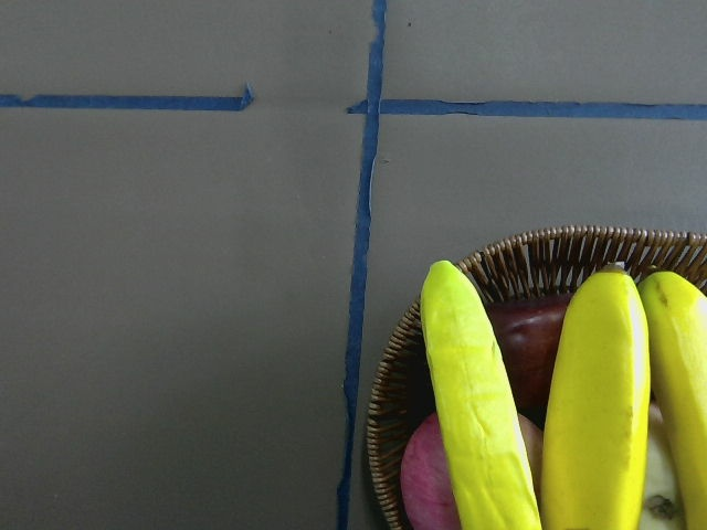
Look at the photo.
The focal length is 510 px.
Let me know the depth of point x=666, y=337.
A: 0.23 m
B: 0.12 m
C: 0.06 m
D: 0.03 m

A

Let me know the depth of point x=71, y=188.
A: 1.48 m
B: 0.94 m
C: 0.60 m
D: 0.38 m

D

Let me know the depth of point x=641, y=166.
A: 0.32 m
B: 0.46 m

A

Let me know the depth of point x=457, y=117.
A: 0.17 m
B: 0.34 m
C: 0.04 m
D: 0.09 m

B

